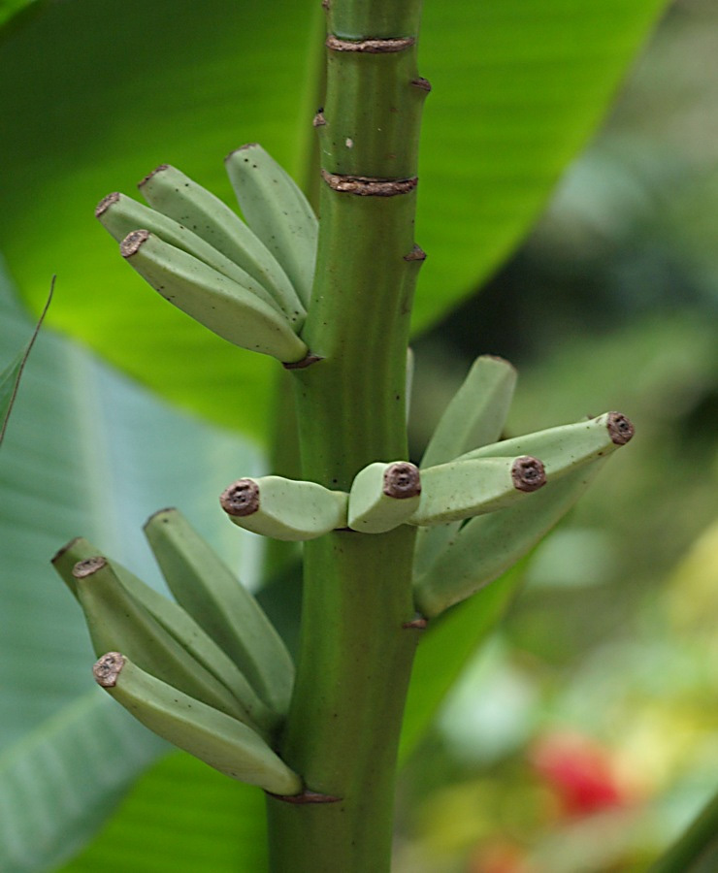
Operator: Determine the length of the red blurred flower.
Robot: Approximately 92 mm
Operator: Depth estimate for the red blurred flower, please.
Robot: Approximately 1270 mm
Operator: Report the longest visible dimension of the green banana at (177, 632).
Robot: Approximately 78 mm
